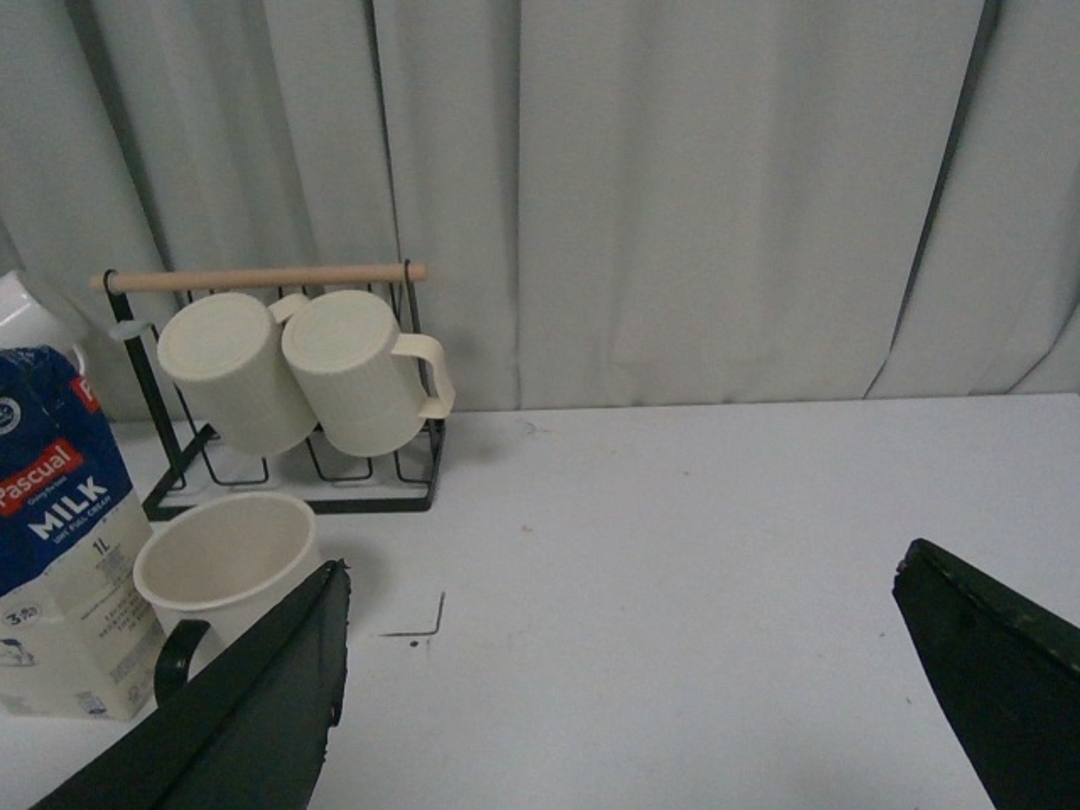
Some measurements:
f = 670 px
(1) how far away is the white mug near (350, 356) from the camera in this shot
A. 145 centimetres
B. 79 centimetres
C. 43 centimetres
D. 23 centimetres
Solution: C. 43 centimetres
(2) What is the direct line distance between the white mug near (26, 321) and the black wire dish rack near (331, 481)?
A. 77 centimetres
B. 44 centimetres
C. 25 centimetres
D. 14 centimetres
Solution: C. 25 centimetres
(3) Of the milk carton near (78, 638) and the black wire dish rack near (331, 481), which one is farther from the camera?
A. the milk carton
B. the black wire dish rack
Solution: B. the black wire dish rack
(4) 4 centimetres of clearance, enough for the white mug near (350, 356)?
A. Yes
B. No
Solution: B. No
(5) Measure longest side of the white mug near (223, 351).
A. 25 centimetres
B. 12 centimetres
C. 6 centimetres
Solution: B. 12 centimetres
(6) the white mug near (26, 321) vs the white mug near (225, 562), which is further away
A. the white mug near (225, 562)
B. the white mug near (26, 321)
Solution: B. the white mug near (26, 321)
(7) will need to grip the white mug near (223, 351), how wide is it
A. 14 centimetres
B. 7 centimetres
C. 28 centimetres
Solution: B. 7 centimetres
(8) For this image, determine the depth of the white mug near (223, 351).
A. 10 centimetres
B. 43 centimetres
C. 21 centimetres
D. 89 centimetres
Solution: B. 43 centimetres
